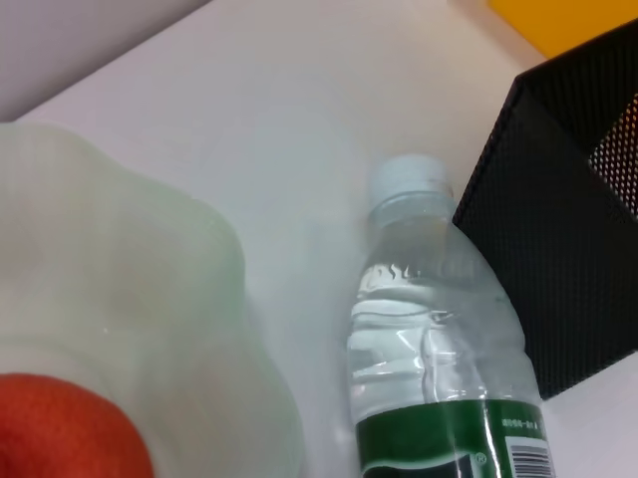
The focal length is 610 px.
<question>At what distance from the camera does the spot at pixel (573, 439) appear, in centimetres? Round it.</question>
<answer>~22 centimetres.</answer>
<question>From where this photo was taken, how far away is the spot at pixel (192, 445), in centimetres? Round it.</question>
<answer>~22 centimetres.</answer>
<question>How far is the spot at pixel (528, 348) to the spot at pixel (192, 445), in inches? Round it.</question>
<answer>~5 inches.</answer>
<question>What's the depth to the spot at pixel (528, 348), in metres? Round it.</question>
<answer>~0.22 metres.</answer>
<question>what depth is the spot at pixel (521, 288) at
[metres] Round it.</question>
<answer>~0.20 metres.</answer>
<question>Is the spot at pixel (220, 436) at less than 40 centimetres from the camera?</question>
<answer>Yes.</answer>
